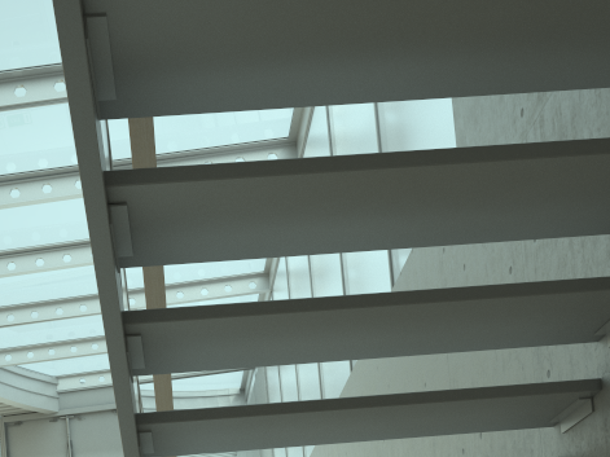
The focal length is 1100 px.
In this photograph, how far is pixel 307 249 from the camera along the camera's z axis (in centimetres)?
321

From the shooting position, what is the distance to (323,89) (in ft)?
9.20

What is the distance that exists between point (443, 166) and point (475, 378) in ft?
8.12

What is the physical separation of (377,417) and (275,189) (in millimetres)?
1155

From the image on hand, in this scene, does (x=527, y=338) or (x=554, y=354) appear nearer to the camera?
(x=527, y=338)

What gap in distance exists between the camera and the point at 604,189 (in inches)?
121

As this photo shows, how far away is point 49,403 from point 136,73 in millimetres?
14755

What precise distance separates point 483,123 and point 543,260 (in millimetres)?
953

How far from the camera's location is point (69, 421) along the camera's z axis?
55.4ft

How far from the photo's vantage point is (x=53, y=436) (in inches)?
660

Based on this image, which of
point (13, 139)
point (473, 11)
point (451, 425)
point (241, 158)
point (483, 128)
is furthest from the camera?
point (241, 158)

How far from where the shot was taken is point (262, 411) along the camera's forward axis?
11.7 ft

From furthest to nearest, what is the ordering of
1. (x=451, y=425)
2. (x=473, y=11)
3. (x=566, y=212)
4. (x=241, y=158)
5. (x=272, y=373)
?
(x=272, y=373), (x=241, y=158), (x=451, y=425), (x=566, y=212), (x=473, y=11)

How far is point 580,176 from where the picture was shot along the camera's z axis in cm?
300

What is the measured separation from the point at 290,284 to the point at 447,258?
6.72 m

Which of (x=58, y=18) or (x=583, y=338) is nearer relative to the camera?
(x=58, y=18)

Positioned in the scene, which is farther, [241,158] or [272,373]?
[272,373]

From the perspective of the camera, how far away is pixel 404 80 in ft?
9.23

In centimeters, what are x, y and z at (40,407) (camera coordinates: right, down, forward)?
(-392, 247, 1646)

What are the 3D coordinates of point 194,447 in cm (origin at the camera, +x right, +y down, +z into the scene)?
(-38, 72, 386)

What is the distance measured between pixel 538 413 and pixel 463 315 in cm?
76

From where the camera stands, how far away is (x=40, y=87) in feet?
30.5

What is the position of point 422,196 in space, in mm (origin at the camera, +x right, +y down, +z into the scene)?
(292, -69, 2991)
